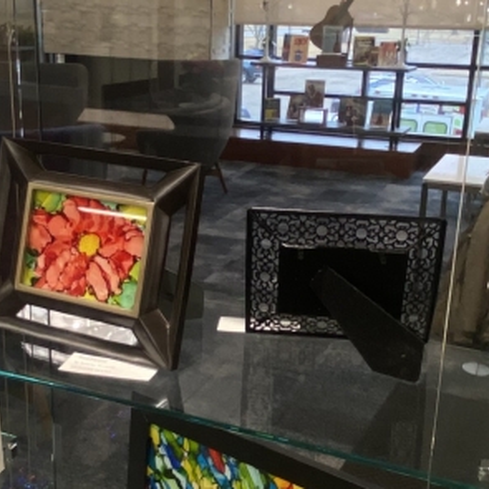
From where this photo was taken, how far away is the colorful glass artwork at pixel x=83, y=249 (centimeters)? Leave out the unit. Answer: 107.5
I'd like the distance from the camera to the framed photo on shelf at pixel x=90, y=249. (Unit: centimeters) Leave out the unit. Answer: 107.1
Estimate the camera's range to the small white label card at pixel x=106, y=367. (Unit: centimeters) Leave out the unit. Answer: 107.2
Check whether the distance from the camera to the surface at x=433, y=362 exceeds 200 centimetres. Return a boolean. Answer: False
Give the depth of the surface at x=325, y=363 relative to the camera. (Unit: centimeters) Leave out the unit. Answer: 110.3
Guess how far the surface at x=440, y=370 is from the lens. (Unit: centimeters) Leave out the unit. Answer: 108.6
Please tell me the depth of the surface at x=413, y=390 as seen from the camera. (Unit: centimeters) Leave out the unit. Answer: 106.8
